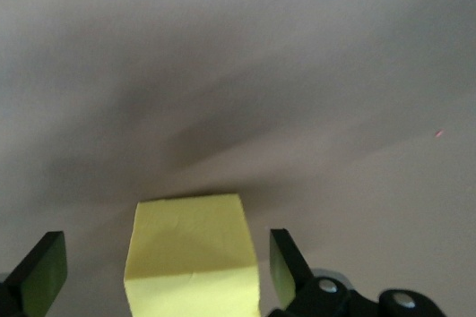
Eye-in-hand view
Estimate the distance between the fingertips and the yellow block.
approximately 2.0 centimeters
